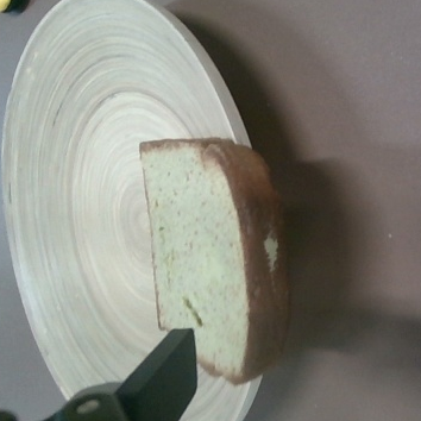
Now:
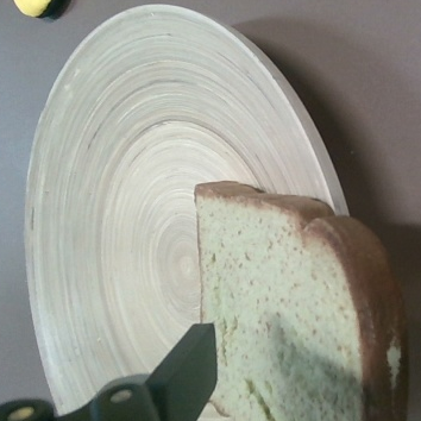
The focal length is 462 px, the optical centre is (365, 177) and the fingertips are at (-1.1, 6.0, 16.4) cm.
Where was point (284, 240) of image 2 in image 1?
[194, 169]
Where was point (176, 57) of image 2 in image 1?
[116, 34]
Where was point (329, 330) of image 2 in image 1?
[224, 232]
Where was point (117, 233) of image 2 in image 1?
[85, 200]
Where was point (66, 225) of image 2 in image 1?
[40, 196]
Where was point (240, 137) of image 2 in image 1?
[174, 99]
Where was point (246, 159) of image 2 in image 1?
[181, 118]
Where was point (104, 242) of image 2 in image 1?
[74, 208]
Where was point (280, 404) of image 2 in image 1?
[203, 307]
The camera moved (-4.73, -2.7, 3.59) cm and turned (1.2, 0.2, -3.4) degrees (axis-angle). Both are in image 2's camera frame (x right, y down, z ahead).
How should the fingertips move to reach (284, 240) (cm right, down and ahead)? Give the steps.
Same point in image 1: (194, 169)
Lens distortion: small
Without the rotation = (194, 169) rotated by (-1.2, -0.2, 3.4) degrees = (193, 168)
Parallax in x = 193 - 284 = -91 px
Pixels from centre = 193 - 365 = -172 px
Depth = (focal length * move right - pixels from centre * move ahead) / parallax = (462 * (-4.73) - (-172) * 3.59) / (-91) = (-2185.26 - (-617.48)) / (-91) = -1567.78 / (-91) = 17.2 cm
Right of the camera = (x - centre x) * depth / focal length = (284 - 365) * 17.2 / 462 = -3.0 cm
Down from the camera = (y - centre y) * depth / focal length = (240 - 177) * 17.2 / 462 = 2.3 cm
Offset = (right, down, depth) - fingertips = (-3.0, 2.3, 17.2) - (-1.1, 6.0, 16.4) = (-1.9, -3.7, 0.8) cm
Between the fingers? no
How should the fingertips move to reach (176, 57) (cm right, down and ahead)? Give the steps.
Same point in image 1: (116, 34)
Lens distortion: small
Without the rotation = (116, 34) rotated by (-1.2, -0.2, 3.4) degrees = (124, 30)
Parallax in x = 124 - 176 = -52 px
Pixels from centre = 124 - 365 = -241 px
Depth = (focal length * move right - pixels from centre * move ahead) / parallax = (462 * (-4.73) - (-241) * 3.59) / (-52) = (-2185.26 - (-865.19)) / (-52) = -1320.07 / (-52) = 25.4 cm
Right of the camera = (x - centre x) * depth / focal length = (176 - 365) * 25.4 / 462 = -10.4 cm
Down from the camera = (y - centre y) * depth / focal length = (57 - 177) * 25.4 / 462 = -6.6 cm
Offset = (right, down, depth) - fingertips = (-10.4, -6.6, 25.4) - (-1.1, 6.0, 16.4) = (-9.3, -12.6, 9.0) cm
Between the fingers? no
